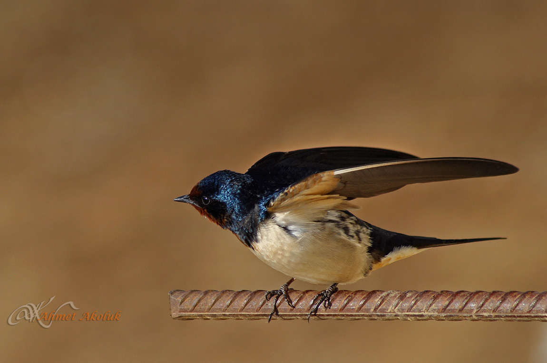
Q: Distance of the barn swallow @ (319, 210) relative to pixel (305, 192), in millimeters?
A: I get 25 millimeters.
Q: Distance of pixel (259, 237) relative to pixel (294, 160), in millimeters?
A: I get 61 millimeters.
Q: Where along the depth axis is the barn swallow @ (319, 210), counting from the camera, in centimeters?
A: Depth: 35 centimeters.
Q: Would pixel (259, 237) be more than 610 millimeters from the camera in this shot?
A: no
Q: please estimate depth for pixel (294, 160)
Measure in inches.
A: The depth is 15 inches.
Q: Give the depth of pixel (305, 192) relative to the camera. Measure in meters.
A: Looks like 0.32 meters.
